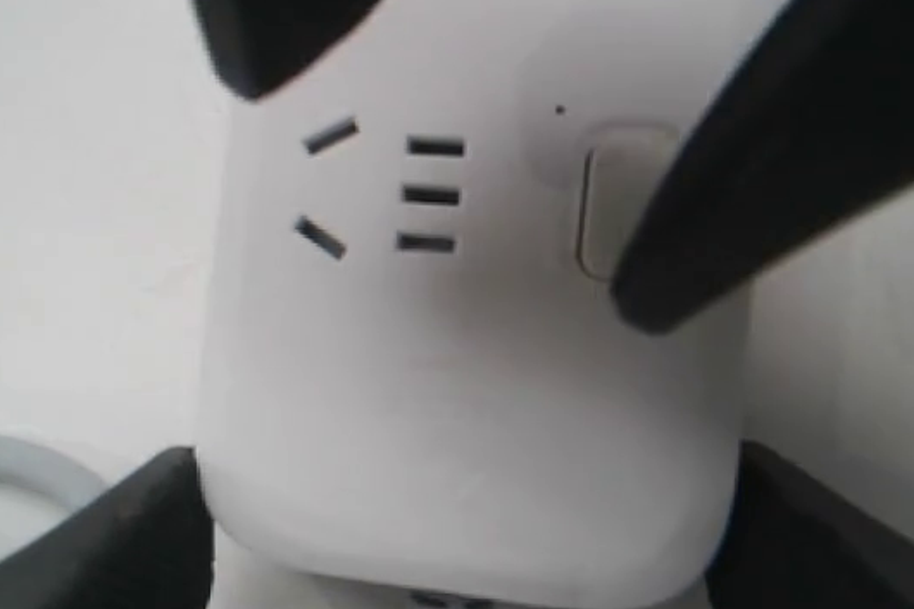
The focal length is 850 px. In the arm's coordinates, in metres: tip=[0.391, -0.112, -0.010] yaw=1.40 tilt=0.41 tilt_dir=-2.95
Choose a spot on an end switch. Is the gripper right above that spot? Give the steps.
End switch: at (602, 197)
Where the gripper would land: (467, 541)
Error right in the picture ≈ 0.018 m
Error up in the picture ≈ 0.046 m
Picture right, in the arm's axes = (cos(yaw), sin(yaw)) = (cos(1.40), sin(1.40)) = (0.170, 0.985)
Picture up, in the arm's axes = (-sin(yaw), cos(yaw)) = (-0.985, 0.170)
Move = error right × picture right + error up × picture up = 0.018 × (0.170, 0.985) + 0.046 × (-0.985, 0.170) = (-0.042, 0.026) m
Target = tip + move = (0.391, -0.112) + (-0.042, 0.026) = (0.349, -0.086) m
Length of the move = √((-0.042)² + 0.026²) = 0.049 m
Lined up (within 0.02 m)? 0.049 ≥ 0.02, so no
